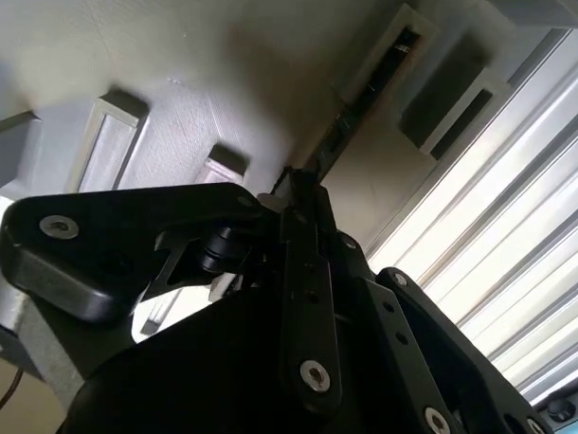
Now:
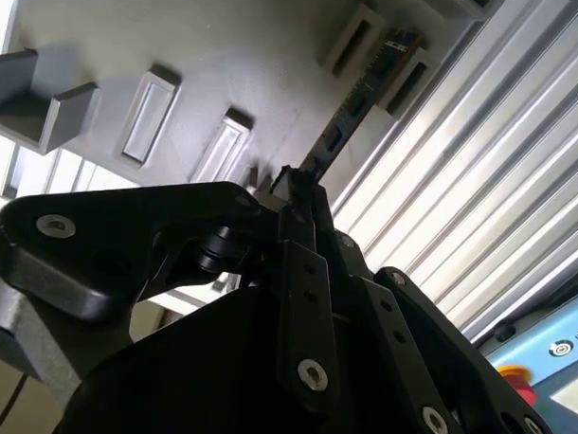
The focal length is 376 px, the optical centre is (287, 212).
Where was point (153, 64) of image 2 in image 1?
[110, 89]
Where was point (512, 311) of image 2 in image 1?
[567, 383]
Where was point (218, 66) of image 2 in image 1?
[199, 90]
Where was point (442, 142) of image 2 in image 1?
[495, 187]
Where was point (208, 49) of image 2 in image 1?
[185, 67]
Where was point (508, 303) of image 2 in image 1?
[563, 374]
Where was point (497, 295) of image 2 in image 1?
[551, 364]
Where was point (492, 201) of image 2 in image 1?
[554, 258]
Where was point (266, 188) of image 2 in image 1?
hidden
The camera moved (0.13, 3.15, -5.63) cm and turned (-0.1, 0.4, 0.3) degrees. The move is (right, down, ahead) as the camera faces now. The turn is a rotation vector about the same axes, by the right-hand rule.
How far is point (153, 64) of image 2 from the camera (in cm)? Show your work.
In image 1: (110, 89)
Lens distortion: small
With the camera's turn undone = (110, 89) rotated by (0.1, -0.4, -0.3) degrees = (106, 89)
Shift in x = 106 - 153 = -47 px
Pixels from centre = 106 - 287 = -181 px
Depth = (focal length × move right - pixels from centre × move ahead) / shift = (376 × 0.13 - (-181) × (-5.63)) / (-47) = (48.88 - 1019.03) / (-47) = -970.15 / (-47) = 20.6 cm
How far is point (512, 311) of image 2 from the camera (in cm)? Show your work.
In image 1: (567, 383)
Lens distortion: small
With the camera's turn undone = (567, 383) rotated by (0.1, -0.4, -0.3) degrees = (564, 380)
Shift in y = 380 - 311 = 69 px
Pixels from centre = 380 - 212 = 168 px
Depth = (focal length × move down - pixels from centre × move ahead) / shift = (376 × 3.15 - 168 × (-5.63)) / 69 = (1184.4 - (-945.84)) / 69 = 2130.24 / 69 = 30.9 cm
